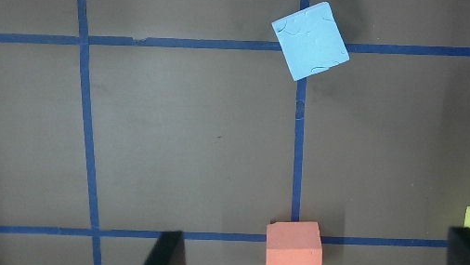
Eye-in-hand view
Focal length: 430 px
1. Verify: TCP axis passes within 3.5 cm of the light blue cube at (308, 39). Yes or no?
no
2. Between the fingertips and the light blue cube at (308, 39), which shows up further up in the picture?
the light blue cube at (308, 39)
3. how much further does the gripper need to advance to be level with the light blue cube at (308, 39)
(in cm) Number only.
26.8
